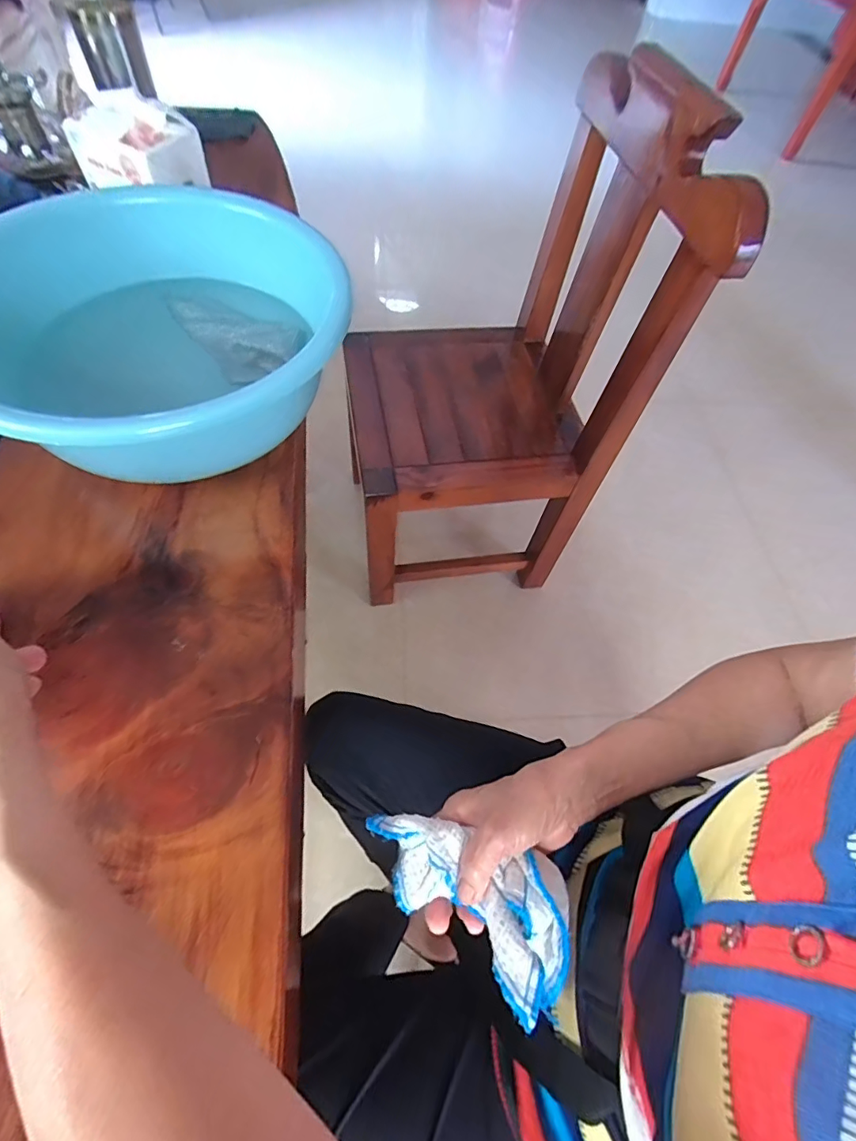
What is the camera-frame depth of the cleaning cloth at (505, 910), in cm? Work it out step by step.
Edge pixels: (367, 818), (557, 1004)
True size across the line of sight: about 17.9 cm
Apparent size = sqrt((557 - 367)^2 + (1004 - 818)^2) = 266 px
Focal length: about 490 px
Distance = focal length * true size / apparent size = 490 * 17.9 / 266 = 33.0 cm
